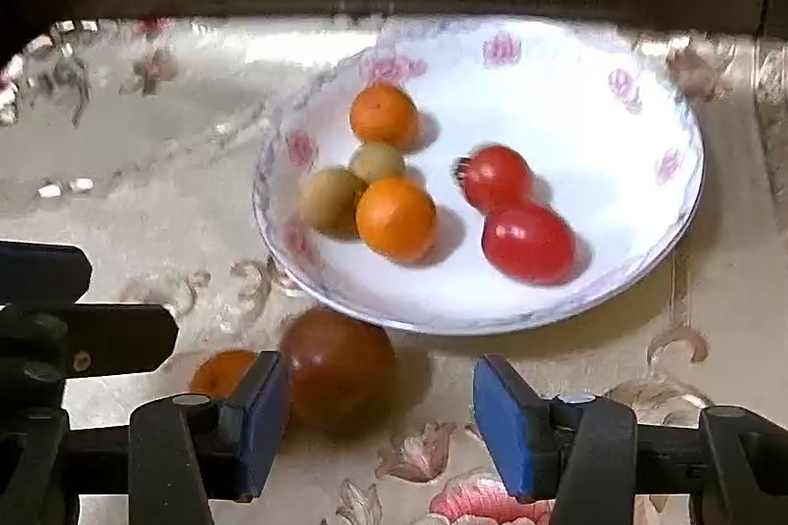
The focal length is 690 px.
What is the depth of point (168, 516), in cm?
6.5
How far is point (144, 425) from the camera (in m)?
0.09
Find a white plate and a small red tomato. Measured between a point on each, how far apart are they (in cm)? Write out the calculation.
White plate: pixel (606, 132), depth ~ 29.5 cm
Small red tomato: pixel (523, 242), depth ~ 24.0 cm
Offset in the image plane ~ 6.7 cm
Depth offset = 29.5 - 24.0 = 5.5 cm
Straight-line distance = sqrt(offset in the image plane**2 + depth offset**2) = sqrt(6.7**2 + 5.5**2) = 8.7 cm
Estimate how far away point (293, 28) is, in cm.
39.8
